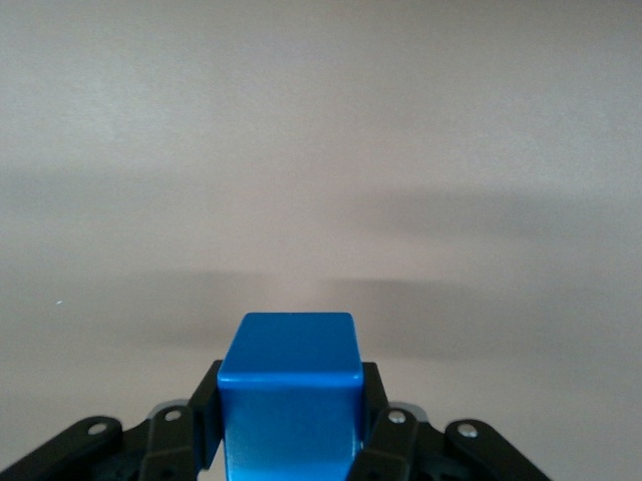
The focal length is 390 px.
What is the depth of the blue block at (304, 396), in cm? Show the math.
Real size: about 4.8 cm
Edges: (221, 396), (361, 396)
Size in the image = 361 - 221 = 140 px
Distance from the camera = focal length * real size / size in the image = 390 * 4.8 / 140 = 13.4 cm
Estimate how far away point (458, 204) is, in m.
0.268
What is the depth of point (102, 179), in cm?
26.5
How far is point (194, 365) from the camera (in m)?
0.298
